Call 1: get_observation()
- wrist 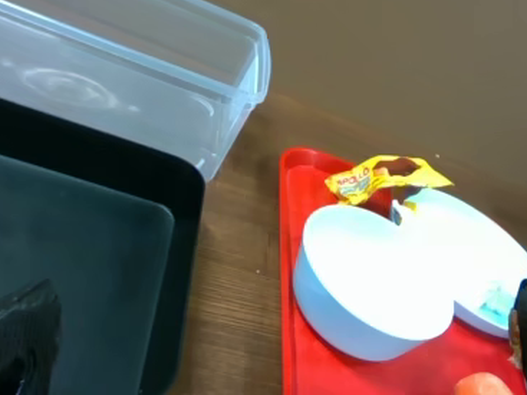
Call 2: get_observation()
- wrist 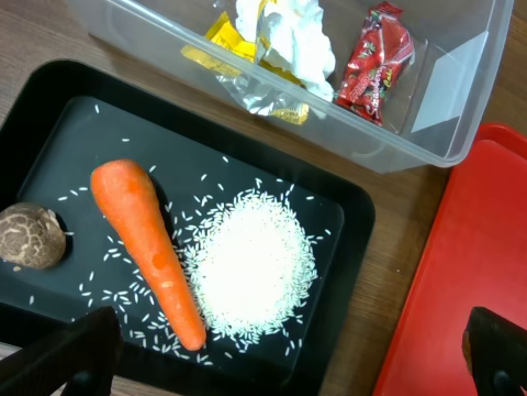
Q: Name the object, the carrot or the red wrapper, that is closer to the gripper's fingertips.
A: The carrot.
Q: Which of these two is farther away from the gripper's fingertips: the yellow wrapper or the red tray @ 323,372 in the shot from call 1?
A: The yellow wrapper.
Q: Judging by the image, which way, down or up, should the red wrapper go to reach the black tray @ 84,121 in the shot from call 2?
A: Down.
